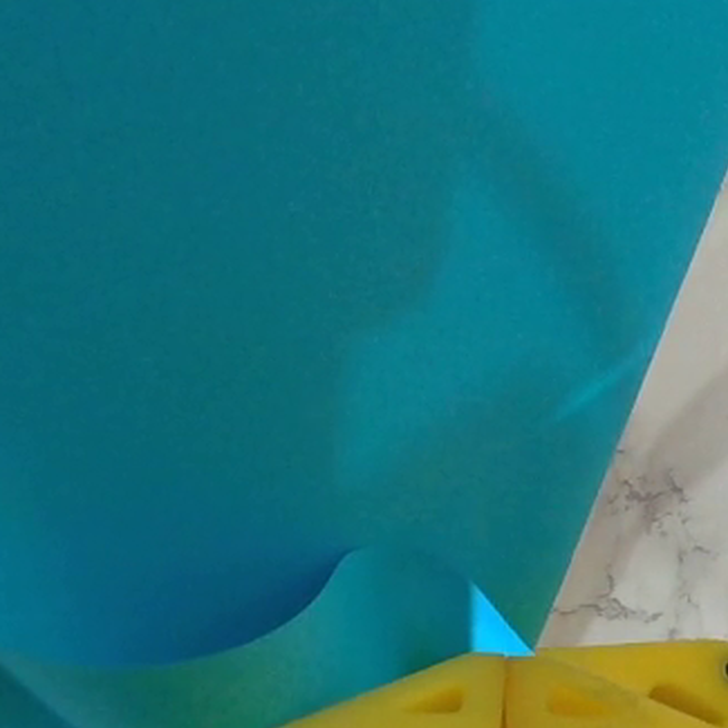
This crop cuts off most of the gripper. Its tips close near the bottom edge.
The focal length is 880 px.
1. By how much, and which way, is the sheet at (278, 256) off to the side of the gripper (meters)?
Left by 0.020 meters.
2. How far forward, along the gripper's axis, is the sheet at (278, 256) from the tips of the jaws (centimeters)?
0.6 centimeters.
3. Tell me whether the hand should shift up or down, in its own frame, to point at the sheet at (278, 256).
Up.
